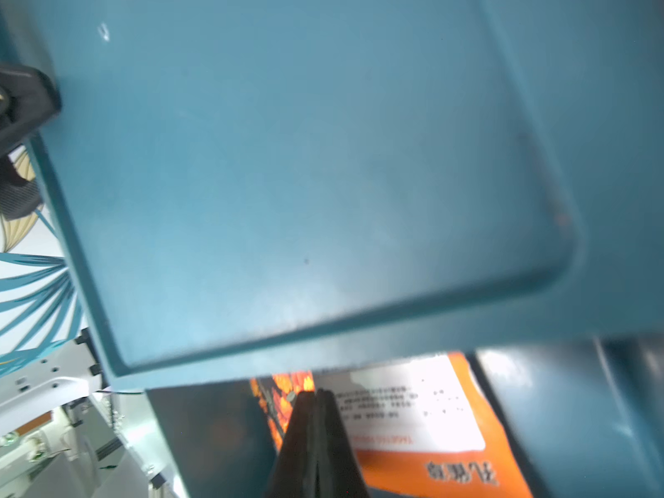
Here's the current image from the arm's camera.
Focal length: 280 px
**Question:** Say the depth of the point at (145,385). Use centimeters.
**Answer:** Roughly 10.2 cm from the viewpoint.

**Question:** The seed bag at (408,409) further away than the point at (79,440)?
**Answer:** no

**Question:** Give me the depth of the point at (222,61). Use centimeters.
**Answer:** 6.1 cm.

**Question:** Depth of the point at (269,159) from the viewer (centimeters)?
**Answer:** 5.9 cm from the camera.

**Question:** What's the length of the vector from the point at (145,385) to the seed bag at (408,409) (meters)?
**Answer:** They're about 0.108 m apart.

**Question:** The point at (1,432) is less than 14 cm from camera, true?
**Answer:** no

